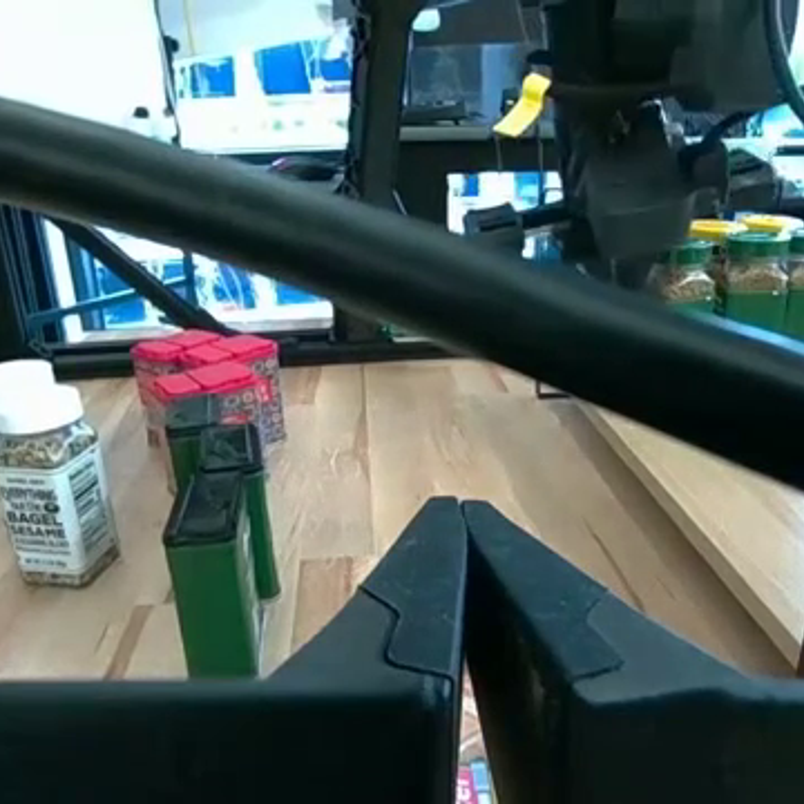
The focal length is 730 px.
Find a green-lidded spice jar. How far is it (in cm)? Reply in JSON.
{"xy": [753, 282], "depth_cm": 51.0}
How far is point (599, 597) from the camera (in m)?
0.073
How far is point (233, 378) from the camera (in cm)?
48.8
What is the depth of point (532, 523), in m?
0.449
